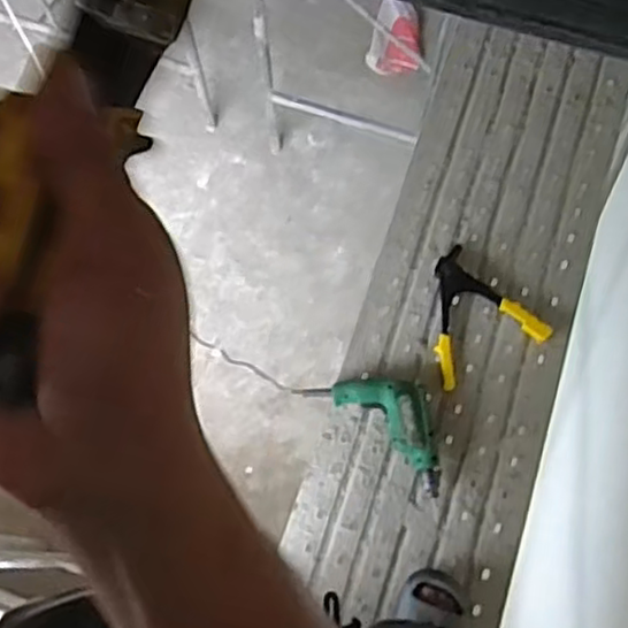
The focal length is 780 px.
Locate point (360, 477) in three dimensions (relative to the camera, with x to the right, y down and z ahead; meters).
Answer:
(0.076, 0.267, 1.304)

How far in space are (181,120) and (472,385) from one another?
1649mm

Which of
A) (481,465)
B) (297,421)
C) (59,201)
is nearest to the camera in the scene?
(59,201)

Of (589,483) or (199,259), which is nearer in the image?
(589,483)

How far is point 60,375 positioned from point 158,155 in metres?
2.425

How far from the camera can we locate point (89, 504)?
0.241 meters

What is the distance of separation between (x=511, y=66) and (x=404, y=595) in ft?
3.146

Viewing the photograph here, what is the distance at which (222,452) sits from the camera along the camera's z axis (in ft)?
7.852

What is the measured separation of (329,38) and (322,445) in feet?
5.600

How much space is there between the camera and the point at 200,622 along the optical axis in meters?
0.254

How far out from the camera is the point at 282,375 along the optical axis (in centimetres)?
245.1

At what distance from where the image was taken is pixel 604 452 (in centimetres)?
154.4

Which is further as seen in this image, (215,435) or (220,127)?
(220,127)

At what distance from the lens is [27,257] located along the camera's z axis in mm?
229

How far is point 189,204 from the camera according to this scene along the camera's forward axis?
2.464 metres

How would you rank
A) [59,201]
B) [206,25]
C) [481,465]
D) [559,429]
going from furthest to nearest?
[206,25] > [559,429] > [481,465] > [59,201]

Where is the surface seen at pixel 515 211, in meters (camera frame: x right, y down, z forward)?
(0.362, -0.185, 1.396)

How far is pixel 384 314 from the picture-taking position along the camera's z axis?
1.358 metres

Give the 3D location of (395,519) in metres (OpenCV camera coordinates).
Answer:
(0.130, 0.329, 1.284)

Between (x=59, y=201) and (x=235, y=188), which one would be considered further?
(x=235, y=188)

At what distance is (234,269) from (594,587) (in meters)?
1.430

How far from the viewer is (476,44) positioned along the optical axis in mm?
1459

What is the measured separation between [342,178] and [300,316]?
0.484m
